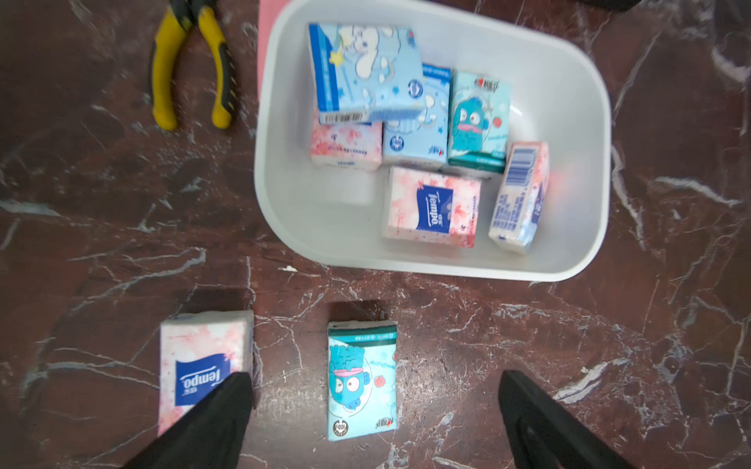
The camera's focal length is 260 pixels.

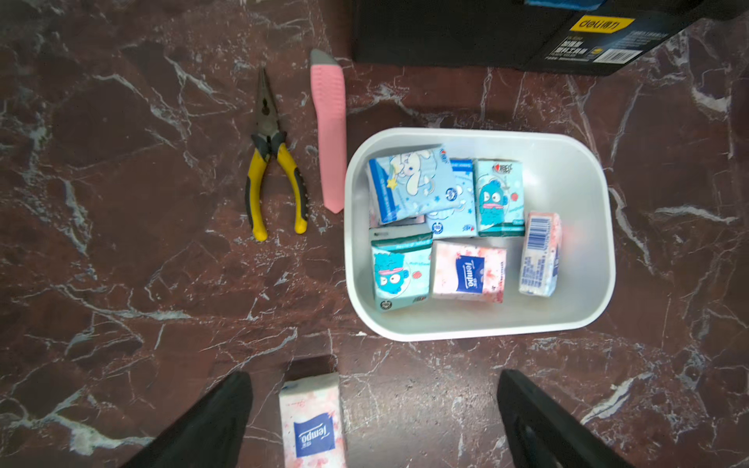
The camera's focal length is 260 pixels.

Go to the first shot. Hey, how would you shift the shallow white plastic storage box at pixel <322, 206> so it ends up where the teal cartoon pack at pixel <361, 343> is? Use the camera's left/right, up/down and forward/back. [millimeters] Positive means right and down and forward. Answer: (33, 97, -20)
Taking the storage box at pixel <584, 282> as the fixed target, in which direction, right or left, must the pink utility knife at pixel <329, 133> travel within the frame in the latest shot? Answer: right
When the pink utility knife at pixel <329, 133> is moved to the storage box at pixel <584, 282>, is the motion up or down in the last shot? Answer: down
